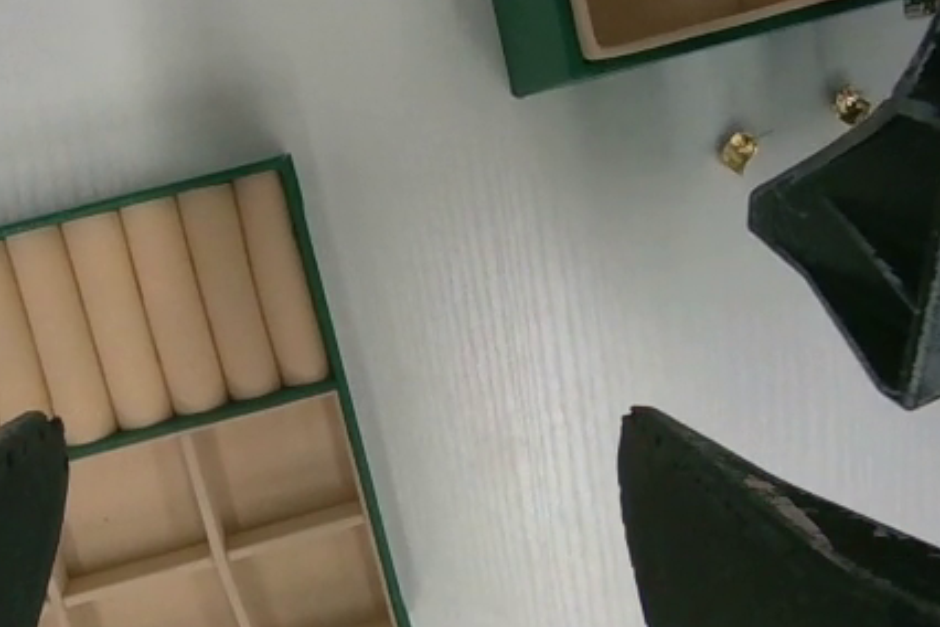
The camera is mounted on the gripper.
Suppose two grippers wait at opposite side edges of the image. Which one, right or left, has the shorter reach to the gold stud seen at (742, 144)?
(a) right (b) left
-> (a)
With sorted(objs, key=lambda o: o.x), would the green jewelry box seen at (124, 312) appear after or before a detection at the image's centre column?
(a) after (b) before
-> (b)
